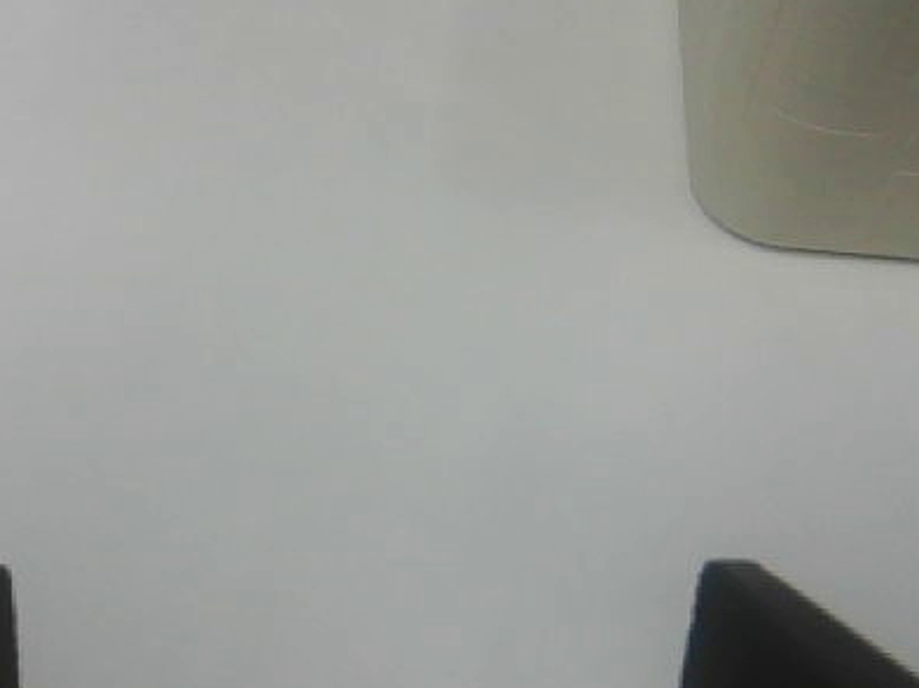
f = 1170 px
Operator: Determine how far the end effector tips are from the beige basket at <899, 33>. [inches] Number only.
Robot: 10.3
